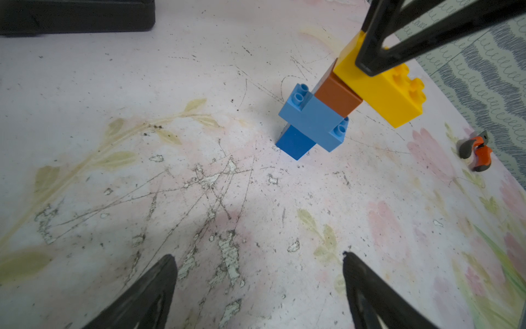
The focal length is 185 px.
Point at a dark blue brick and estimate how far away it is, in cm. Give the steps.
Position in the image: (294, 143)
Endpoints: (282, 134), (306, 152)
Span in the image = √((306 - 282)² + (152 - 134)²) = 30 px
Physical span ≈ 3.2 cm
Distance = focal length × physical span / span in the image = 185 × 3.2 / 30 = 19.7 cm
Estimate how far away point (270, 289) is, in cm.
15.1
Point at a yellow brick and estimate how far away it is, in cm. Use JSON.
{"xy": [381, 90], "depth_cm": 12.6}
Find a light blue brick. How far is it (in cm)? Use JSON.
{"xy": [313, 119], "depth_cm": 16.4}
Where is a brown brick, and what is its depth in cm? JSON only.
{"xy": [337, 95], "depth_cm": 14.2}
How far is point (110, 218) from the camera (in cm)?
13.4
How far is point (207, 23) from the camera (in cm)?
26.4
